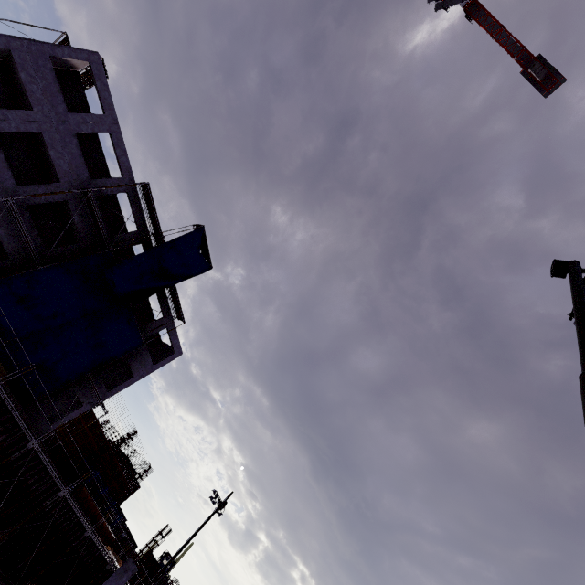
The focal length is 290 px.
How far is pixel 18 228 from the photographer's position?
1783cm

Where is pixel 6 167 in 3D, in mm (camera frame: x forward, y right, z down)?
(16922, -16525, -7218)

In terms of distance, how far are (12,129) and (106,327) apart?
13.0m

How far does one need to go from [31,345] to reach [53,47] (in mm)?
17985

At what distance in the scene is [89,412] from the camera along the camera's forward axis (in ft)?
76.4

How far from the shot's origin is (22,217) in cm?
1786

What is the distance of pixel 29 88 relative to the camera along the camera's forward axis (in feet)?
55.7

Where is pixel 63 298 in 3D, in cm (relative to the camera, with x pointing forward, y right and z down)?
(1889, -1479, 38)

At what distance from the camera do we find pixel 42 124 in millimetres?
17734

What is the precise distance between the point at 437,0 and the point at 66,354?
243 feet

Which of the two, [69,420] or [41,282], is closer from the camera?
[41,282]

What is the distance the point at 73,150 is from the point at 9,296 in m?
10.0

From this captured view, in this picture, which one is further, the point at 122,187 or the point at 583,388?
the point at 122,187

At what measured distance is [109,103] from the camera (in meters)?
20.1

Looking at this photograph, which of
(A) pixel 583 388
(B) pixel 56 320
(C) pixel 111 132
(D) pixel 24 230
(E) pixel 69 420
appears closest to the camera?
(A) pixel 583 388

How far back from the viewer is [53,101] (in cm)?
1791

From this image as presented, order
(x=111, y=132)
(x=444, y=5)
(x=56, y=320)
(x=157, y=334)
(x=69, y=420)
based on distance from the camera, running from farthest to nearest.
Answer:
(x=444, y=5) → (x=157, y=334) → (x=69, y=420) → (x=111, y=132) → (x=56, y=320)

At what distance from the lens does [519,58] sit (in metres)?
52.4

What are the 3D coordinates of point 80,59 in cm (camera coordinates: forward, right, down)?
(1852, -1339, -1473)

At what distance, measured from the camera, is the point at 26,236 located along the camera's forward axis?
16938 mm

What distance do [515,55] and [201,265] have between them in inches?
2681

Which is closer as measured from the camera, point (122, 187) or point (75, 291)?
point (75, 291)

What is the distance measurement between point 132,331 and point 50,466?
9.48 m
